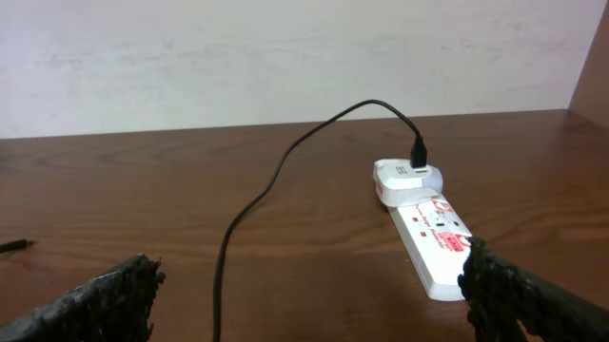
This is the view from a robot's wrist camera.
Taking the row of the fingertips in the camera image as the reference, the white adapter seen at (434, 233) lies above it.
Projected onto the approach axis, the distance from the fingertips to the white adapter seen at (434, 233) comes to 18.1 cm.
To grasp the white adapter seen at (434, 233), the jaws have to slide right.
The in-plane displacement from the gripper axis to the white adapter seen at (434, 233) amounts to 13.1 cm to the right and 11.3 cm down.
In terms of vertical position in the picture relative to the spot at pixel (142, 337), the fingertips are further up.
